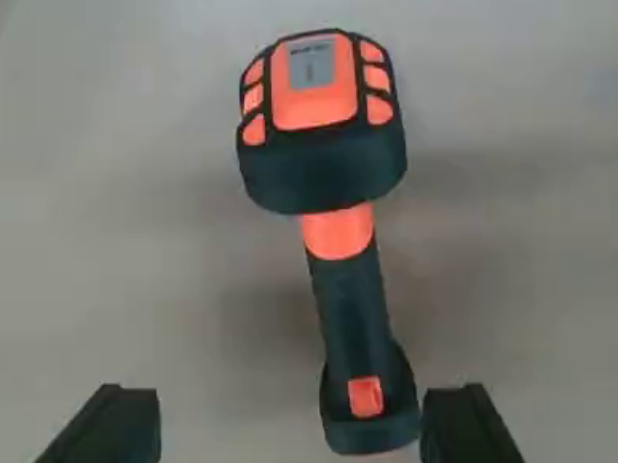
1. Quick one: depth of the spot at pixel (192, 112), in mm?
320 mm
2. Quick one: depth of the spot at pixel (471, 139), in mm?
317 mm
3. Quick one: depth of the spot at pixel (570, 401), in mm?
360 mm
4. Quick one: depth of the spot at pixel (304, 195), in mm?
239 mm
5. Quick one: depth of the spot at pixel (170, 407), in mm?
372 mm
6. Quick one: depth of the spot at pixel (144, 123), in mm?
323 mm
